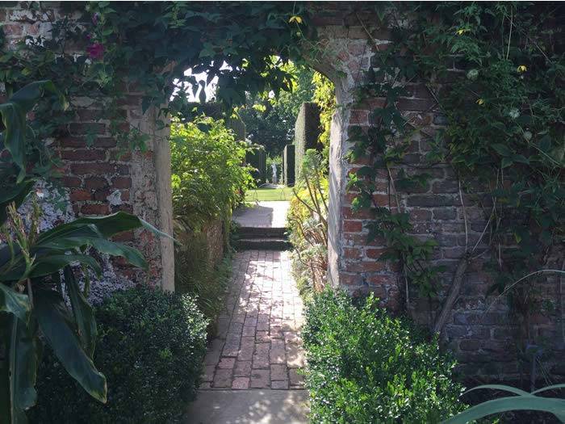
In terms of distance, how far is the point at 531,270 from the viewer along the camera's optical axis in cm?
315

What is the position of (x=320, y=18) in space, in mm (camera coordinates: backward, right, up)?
(-2961, 236, 1211)

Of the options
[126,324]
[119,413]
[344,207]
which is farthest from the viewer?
[344,207]

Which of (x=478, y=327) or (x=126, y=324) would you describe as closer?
(x=126, y=324)

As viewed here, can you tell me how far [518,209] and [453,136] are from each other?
0.66 metres

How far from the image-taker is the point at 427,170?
3109mm

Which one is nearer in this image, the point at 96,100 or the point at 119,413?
the point at 119,413

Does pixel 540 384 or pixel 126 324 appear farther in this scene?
pixel 540 384

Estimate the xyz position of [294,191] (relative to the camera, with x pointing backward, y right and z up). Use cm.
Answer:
(-614, 15, 26)

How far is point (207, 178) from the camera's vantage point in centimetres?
485

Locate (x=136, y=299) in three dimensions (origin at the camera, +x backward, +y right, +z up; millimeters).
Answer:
(-2846, -884, -526)

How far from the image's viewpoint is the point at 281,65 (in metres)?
3.15

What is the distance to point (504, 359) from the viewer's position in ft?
10.7

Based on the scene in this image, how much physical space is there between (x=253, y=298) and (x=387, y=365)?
333 cm

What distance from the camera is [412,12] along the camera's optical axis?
9.65 ft

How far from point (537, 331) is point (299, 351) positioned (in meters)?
1.80

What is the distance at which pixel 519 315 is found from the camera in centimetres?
322

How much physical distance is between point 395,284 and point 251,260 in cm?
455

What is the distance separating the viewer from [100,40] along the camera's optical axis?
9.15 ft

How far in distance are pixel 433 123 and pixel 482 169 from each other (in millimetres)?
430

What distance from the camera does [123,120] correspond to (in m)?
3.00

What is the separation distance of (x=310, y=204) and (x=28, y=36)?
3.73 metres

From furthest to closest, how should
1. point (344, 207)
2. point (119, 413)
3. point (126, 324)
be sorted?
1. point (344, 207)
2. point (126, 324)
3. point (119, 413)
